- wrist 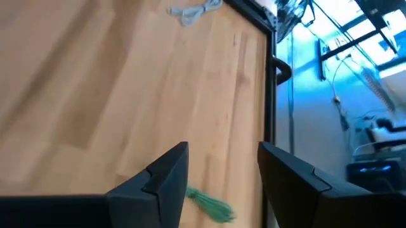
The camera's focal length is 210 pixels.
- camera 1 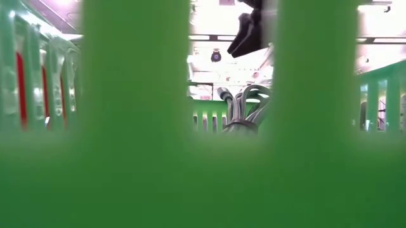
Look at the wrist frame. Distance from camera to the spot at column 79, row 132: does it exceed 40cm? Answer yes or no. No
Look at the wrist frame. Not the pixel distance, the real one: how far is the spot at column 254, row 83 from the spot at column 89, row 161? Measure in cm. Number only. 38
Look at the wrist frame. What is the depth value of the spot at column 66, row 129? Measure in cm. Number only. 25
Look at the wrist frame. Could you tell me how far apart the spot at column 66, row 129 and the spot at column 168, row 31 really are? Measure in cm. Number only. 25
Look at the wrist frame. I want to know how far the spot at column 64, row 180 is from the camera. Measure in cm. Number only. 24
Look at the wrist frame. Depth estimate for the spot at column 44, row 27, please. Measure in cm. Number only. 27
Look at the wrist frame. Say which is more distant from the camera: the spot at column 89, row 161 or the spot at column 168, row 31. spot at column 168, row 31
